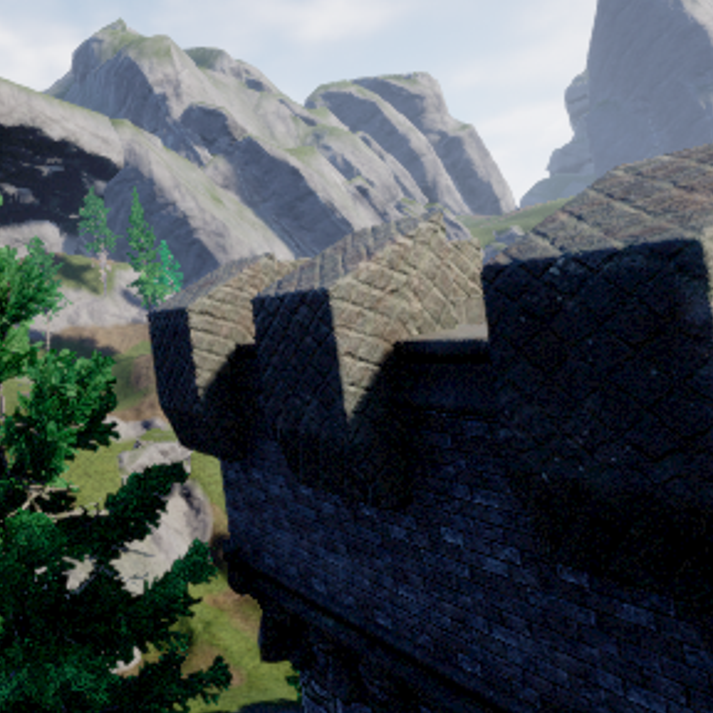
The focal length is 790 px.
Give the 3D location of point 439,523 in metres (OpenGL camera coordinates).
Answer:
(0.58, -1.25, -6.32)

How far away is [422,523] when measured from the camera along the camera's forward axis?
6.50 metres

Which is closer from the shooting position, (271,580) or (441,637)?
(441,637)

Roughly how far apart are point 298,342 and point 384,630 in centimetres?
262

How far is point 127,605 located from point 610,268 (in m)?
7.30

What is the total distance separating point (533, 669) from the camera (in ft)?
18.8

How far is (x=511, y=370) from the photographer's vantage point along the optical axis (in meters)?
4.65

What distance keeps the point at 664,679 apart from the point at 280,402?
11.4 feet

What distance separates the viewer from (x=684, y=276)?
3706 millimetres

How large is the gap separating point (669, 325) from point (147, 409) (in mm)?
65643

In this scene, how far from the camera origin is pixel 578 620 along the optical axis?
17.5ft

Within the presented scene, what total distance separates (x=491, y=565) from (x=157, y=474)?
18.0 ft

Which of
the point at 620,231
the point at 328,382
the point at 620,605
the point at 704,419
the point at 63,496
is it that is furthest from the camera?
the point at 63,496

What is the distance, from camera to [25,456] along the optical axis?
8601 mm

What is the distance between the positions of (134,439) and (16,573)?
2249 inches

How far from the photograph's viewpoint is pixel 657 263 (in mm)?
3801

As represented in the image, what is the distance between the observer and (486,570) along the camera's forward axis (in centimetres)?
596

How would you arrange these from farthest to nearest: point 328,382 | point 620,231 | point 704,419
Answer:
point 328,382 → point 620,231 → point 704,419

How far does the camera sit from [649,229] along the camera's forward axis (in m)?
3.99

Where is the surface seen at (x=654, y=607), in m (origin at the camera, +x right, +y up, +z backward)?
(1.60, -1.37, -4.83)

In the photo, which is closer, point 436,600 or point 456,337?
point 456,337

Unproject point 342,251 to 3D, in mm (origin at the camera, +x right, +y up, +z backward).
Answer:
(-153, 953, -7133)

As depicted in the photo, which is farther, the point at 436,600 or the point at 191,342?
the point at 191,342
